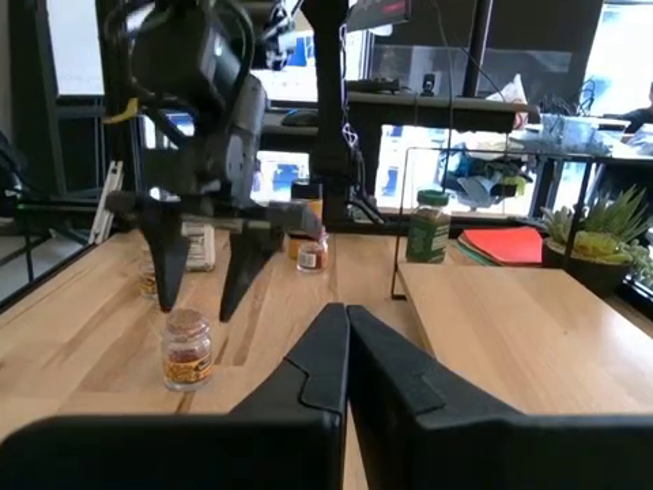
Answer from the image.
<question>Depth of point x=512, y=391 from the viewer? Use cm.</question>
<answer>around 31.4 centimeters</answer>
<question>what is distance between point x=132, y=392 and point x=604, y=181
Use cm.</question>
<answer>around 274.6 centimeters</answer>
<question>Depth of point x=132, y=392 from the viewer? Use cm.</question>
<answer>around 35.3 centimeters</answer>
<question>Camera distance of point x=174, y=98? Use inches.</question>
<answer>around 12.2 inches</answer>
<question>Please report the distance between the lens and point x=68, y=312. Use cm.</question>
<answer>around 46.4 centimeters</answer>
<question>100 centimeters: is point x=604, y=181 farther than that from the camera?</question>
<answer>yes</answer>
